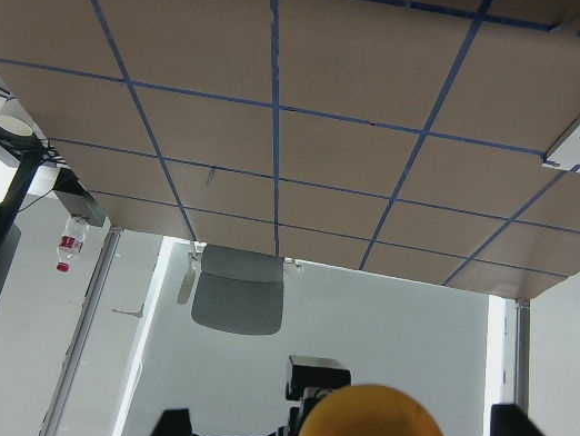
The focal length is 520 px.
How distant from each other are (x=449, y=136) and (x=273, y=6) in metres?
0.35

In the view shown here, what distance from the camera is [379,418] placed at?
0.438 ft

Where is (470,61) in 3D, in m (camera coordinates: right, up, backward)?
(0.230, 0.199, -0.661)

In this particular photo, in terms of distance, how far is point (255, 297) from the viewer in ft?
7.42

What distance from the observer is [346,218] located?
1.17 meters

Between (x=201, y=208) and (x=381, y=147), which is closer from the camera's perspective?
(x=381, y=147)

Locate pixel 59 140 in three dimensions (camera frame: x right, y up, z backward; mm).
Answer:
(-473, 158, -1074)

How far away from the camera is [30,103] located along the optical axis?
0.96 m

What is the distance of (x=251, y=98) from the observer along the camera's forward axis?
81.8 cm

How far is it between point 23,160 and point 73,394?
605mm

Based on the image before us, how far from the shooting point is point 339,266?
147.2 cm

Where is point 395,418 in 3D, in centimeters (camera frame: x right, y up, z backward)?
(2.7, -5.2, -13.3)

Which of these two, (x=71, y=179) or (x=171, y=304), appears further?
(x=171, y=304)

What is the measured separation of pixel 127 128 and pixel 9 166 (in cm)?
54.8

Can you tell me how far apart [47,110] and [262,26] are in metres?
0.51

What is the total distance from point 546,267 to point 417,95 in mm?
699

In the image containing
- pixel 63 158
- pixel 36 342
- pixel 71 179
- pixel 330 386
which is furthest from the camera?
pixel 36 342

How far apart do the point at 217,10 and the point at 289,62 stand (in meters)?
0.12

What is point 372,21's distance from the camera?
2.070 feet

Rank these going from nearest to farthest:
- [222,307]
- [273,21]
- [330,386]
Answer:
[330,386]
[273,21]
[222,307]

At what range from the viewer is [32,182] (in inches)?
54.08

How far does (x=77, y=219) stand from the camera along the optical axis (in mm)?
1498

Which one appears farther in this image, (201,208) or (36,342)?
(36,342)
